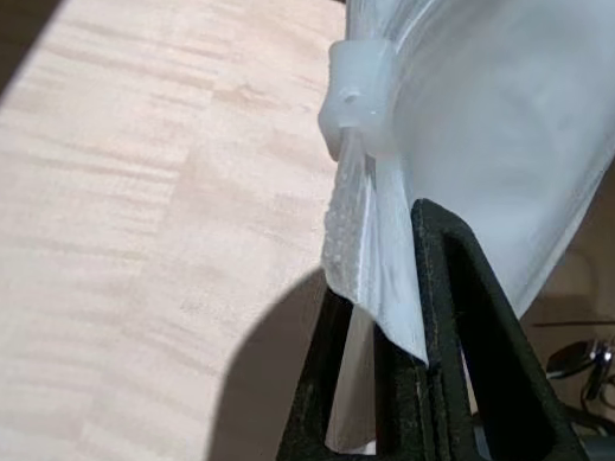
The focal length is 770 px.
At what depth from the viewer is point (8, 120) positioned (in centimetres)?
32.6

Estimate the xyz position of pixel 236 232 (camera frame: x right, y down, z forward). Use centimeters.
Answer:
(-2.9, 0.1, 31.6)

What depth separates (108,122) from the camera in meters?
0.336

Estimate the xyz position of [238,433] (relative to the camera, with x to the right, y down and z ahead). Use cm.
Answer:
(-2.4, 7.1, 26.8)

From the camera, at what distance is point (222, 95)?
1.177 feet

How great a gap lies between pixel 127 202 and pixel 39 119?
0.182ft

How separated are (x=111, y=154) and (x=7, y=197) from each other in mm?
45

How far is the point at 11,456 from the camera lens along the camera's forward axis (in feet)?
0.815

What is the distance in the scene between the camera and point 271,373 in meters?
0.283

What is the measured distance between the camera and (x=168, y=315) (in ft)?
0.945

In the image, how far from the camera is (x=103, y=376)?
27.0 centimetres

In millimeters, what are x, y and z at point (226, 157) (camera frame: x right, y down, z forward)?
(-35, -32, 337)

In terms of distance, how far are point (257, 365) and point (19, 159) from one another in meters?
0.130

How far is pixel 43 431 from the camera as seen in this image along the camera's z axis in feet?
0.836

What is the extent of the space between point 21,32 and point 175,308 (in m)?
0.158

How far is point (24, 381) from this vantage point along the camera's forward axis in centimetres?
26.3
